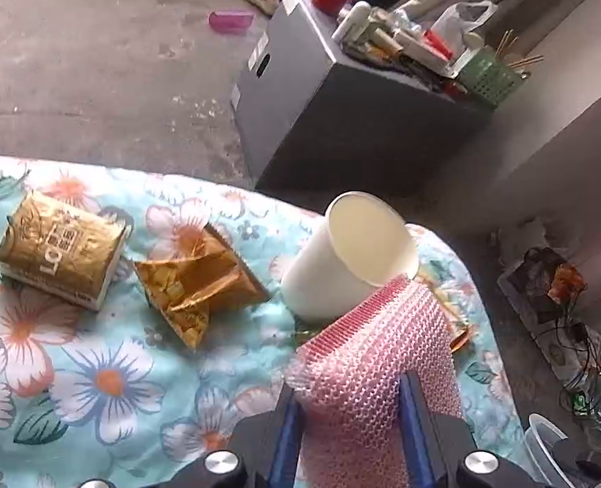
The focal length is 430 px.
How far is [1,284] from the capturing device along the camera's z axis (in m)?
0.215

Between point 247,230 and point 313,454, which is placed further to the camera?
point 247,230

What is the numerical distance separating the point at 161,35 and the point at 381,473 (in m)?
1.476

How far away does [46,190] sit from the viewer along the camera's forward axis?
26.2cm

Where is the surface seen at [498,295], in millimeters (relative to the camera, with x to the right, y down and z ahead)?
(664, 166, 1314)

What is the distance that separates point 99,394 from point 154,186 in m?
0.163

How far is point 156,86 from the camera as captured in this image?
1116mm

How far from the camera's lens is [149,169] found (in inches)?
37.39

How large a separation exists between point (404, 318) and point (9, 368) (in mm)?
208

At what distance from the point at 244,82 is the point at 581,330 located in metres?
1.403

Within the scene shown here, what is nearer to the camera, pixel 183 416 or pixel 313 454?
pixel 313 454

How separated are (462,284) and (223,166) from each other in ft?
2.510

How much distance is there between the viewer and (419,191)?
1352mm

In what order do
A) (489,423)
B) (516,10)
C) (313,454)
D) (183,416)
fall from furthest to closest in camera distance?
(516,10)
(489,423)
(183,416)
(313,454)

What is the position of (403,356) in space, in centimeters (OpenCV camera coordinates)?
(3.0, 3.3, 11.9)

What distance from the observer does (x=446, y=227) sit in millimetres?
1373

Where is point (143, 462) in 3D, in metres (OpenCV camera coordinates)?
(-0.089, 0.115, 0.199)

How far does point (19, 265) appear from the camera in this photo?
209mm

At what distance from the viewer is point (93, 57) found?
1068 mm

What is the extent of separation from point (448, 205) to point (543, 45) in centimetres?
62.9

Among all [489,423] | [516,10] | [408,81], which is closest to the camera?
[489,423]

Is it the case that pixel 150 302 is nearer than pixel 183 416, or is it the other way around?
pixel 183 416

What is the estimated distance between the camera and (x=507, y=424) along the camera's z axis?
335 mm
